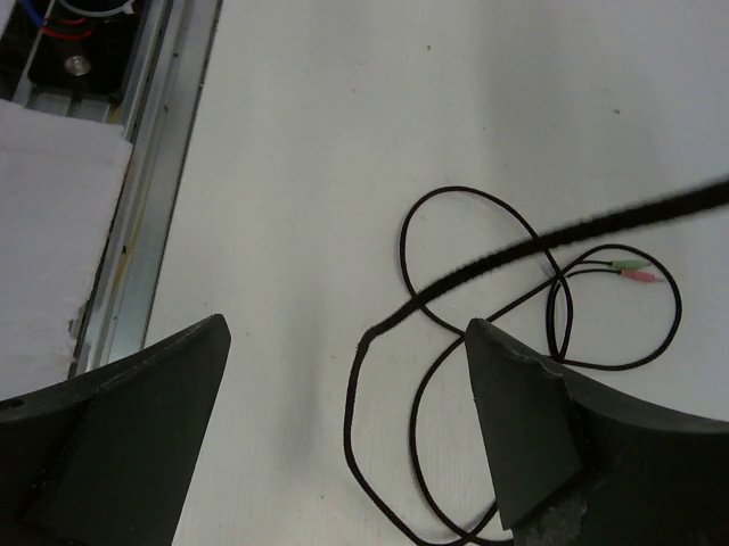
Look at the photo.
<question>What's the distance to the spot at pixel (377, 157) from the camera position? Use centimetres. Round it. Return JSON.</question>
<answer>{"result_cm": 40}</answer>
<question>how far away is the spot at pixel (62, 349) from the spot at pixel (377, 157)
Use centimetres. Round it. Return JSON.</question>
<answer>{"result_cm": 29}</answer>
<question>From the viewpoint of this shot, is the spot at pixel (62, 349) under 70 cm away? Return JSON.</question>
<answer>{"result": true}</answer>
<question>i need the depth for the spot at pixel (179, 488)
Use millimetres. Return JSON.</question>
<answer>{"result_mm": 112}</answer>
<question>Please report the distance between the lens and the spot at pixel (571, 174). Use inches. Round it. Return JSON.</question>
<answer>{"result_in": 17}</answer>
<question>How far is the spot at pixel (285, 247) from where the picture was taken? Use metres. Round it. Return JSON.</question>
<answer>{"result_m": 0.36}</answer>
